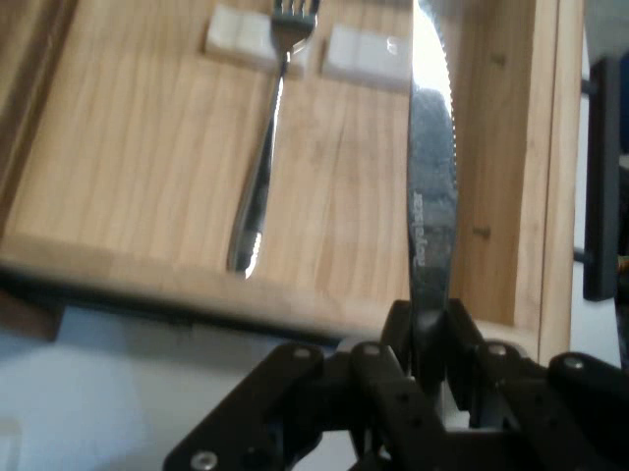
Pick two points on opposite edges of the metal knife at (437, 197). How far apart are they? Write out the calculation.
Physical span ≈ 1.4 cm
Opposite edges: (407, 197), (457, 197)
Span in pixels = 457 − 407 = 50 px
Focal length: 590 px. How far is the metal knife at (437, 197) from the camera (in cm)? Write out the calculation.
Distance from the camera = focal length × physical span / span in pixels = 590 × 1.4 / 50 = 16.5 cm
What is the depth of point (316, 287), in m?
0.409
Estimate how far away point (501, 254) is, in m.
0.349
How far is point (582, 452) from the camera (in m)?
0.096
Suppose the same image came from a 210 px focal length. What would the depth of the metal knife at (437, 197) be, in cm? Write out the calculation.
Distance from the camera = focal length × physical span / span in pixels = 210 × 1.4 / 50 = 5.9 cm
